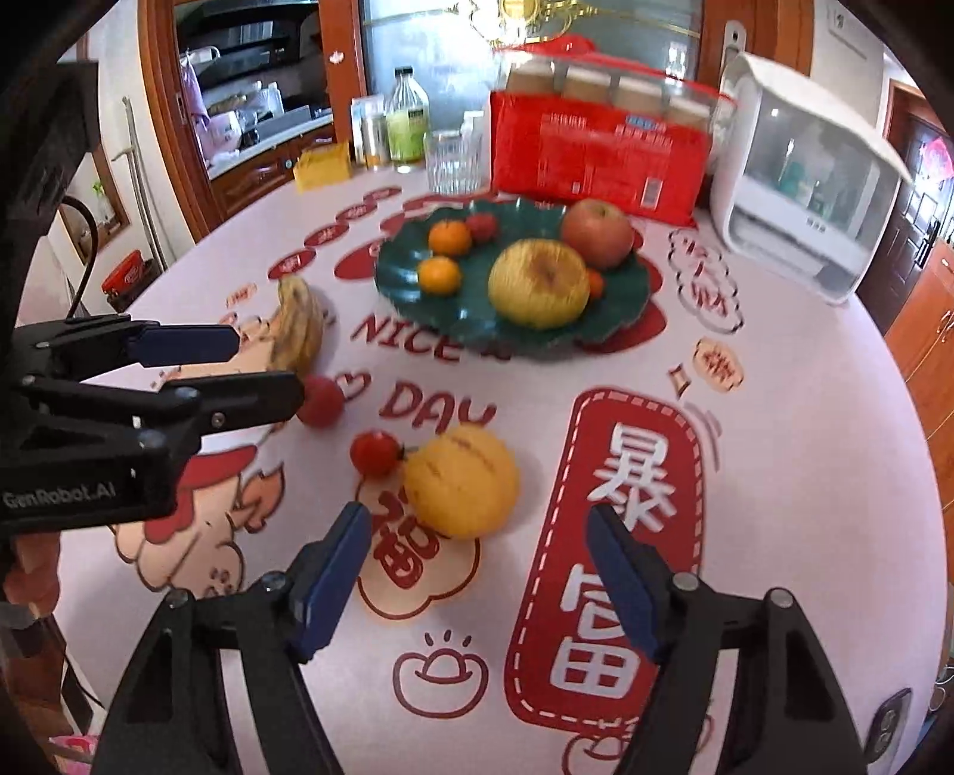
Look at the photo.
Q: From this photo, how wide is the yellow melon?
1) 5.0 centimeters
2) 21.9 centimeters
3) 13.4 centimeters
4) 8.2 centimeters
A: 1) 5.0 centimeters
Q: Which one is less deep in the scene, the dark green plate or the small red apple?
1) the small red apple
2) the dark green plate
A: 1) the small red apple
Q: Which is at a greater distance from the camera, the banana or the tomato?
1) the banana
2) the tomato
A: 1) the banana
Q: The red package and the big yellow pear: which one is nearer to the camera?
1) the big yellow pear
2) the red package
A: 1) the big yellow pear
